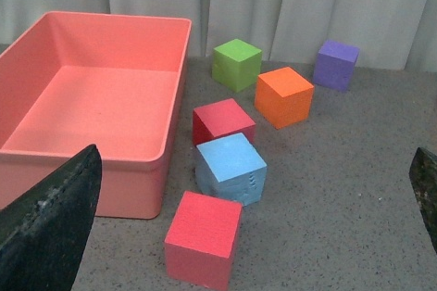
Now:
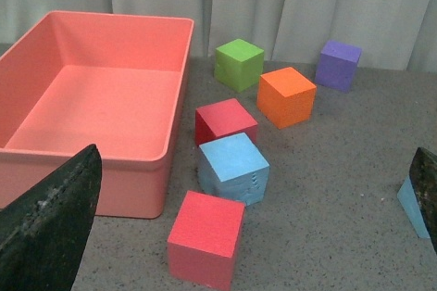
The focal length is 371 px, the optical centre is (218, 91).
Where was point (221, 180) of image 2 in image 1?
[219, 180]
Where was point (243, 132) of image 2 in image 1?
[241, 132]
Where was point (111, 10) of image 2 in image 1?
[109, 11]
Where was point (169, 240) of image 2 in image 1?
[167, 241]
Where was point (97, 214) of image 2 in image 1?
[96, 215]
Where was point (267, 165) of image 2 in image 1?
[264, 165]
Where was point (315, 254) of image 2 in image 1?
[312, 254]
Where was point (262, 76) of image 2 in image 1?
[260, 76]
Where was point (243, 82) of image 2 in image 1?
[240, 82]
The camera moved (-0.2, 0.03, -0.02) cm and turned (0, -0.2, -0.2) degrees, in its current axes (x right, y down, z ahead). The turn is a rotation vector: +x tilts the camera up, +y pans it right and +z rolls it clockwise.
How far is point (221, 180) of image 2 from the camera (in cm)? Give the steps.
Match in image 1: (219, 180)
Lens distortion: small
Corrected for the turn = (219, 180) rotated by (0, 0.2, 0.2) degrees = (220, 180)
Parallax in x = 220 − 221 = -1 px, too small to triangulate
Depth by eye ≈ 38.3 cm
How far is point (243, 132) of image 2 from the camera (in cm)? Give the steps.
Match in image 1: (241, 132)
Lens distortion: small
Corrected for the turn = (241, 132) rotated by (0, 0.2, 0.2) degrees = (242, 132)
Parallax in x = 242 − 243 = -1 px, too small to triangulate
Depth by eye ≈ 46.0 cm
